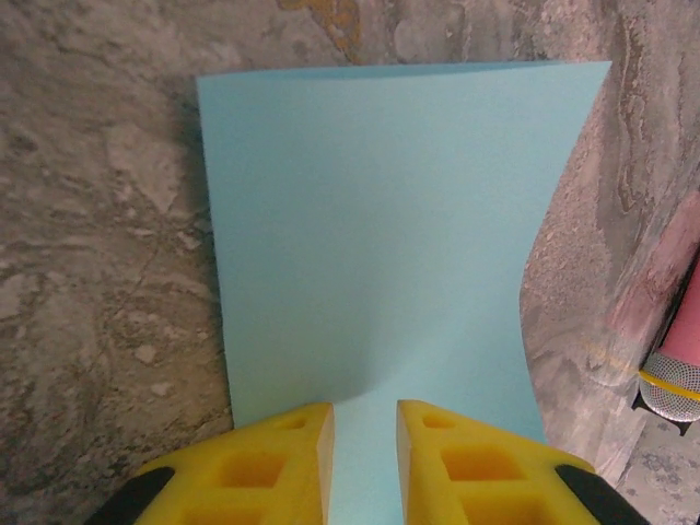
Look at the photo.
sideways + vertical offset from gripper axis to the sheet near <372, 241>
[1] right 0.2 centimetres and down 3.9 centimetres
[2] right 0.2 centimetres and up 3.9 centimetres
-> 2
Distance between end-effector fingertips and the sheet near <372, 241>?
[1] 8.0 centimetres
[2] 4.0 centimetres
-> 2
